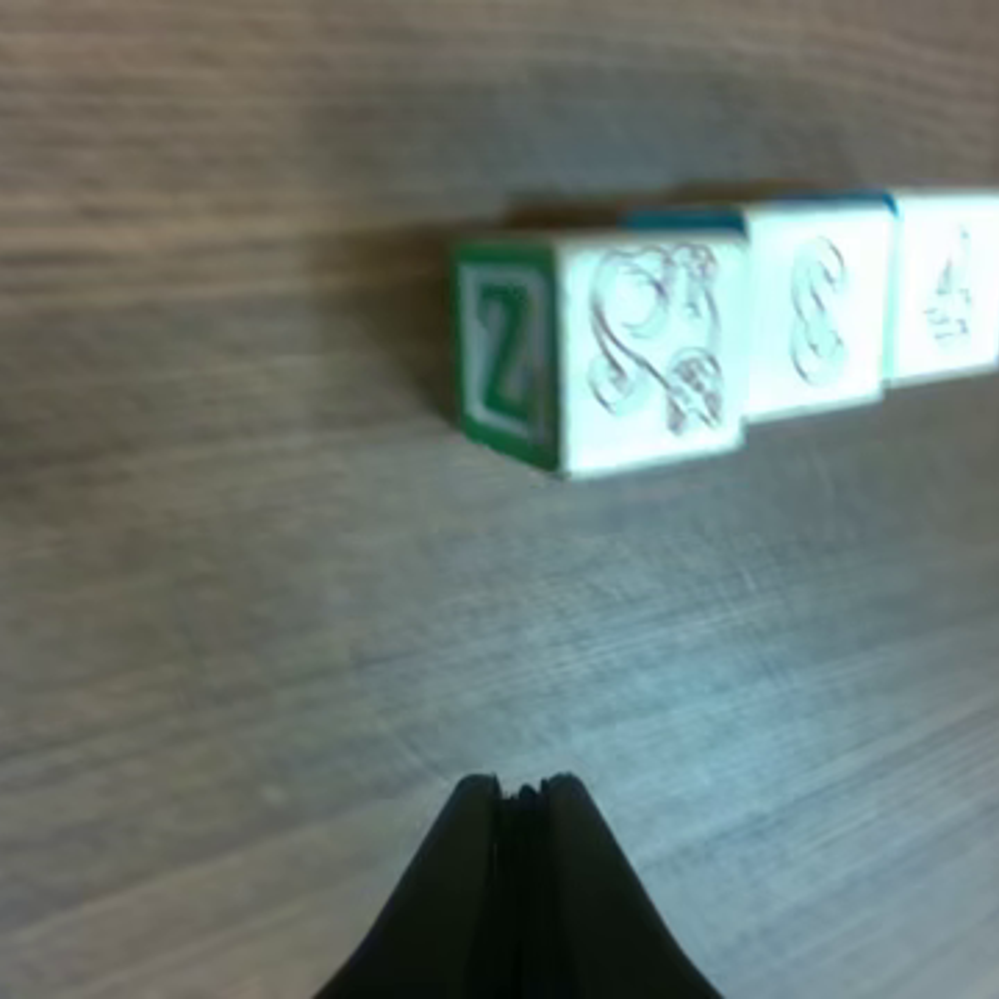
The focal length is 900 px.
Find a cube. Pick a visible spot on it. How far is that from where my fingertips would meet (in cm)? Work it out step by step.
Where the fingertips would meet: at (523, 821), depth: about 9.5 cm
Cube: at (598, 314), depth: about 11.0 cm
Forward = object depth - fingertip depth = 11.0 - 9.5 = 1.5 cm
Right of the fingertips: about 0.9 cm
Down from the fingertips: about -5.7 cm
Total distance = sqrt(forward^2 + right^2 + down^2) = sqrt(1.5^2 + 0.9^2 + (-5.7)^2) = 6.0 cm
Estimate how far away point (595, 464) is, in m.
0.12
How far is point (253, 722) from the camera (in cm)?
13.4
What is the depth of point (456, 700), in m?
0.15
